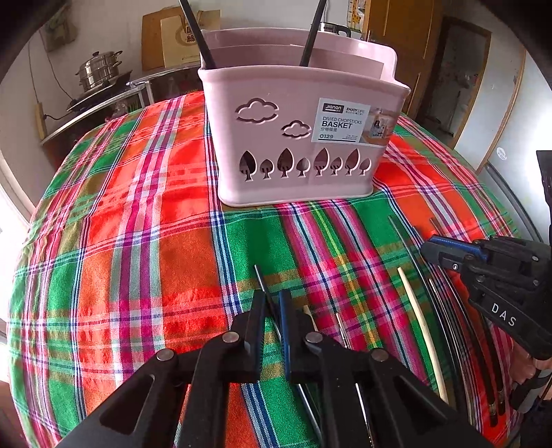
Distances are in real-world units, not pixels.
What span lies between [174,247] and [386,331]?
0.16 metres

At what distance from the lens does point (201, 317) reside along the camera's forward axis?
118mm

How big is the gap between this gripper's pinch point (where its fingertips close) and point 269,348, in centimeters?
3.4

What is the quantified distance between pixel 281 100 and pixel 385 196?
0.14 meters

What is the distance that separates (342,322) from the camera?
11.9 cm

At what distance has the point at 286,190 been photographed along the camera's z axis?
16.9 centimetres

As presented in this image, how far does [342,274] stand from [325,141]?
0.09 m

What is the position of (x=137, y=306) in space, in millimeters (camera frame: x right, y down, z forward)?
(-91, 44, 116)

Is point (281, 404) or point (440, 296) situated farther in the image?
point (440, 296)

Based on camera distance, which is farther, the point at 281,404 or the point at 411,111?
the point at 411,111

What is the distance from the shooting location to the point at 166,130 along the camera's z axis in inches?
9.94

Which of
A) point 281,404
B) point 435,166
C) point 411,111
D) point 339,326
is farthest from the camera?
point 411,111

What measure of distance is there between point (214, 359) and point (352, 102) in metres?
0.15

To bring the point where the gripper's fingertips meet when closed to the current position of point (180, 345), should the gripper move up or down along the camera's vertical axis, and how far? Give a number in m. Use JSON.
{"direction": "down", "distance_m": 0.027}

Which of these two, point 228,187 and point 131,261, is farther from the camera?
point 228,187

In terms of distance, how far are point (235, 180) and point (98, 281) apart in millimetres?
136

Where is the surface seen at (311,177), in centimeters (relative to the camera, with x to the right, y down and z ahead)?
(3.1, -5.1, 16.3)

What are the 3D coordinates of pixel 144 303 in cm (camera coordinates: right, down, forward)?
(-8.6, 4.1, 11.8)

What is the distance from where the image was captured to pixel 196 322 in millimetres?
116

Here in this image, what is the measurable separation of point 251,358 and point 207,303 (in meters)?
0.06

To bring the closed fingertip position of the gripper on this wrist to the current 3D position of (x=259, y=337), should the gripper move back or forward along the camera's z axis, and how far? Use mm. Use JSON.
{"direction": "back", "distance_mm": 53}

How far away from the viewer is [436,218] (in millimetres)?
170

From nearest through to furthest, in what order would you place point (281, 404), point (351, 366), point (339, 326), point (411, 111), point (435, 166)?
point (351, 366) < point (281, 404) < point (339, 326) < point (435, 166) < point (411, 111)

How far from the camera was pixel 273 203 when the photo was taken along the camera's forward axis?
17.1 cm

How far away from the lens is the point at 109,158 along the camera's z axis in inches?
8.63

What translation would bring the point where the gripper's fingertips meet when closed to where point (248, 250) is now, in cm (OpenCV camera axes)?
(-1.6, -2.9, 1.3)

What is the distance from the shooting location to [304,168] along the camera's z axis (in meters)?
0.16
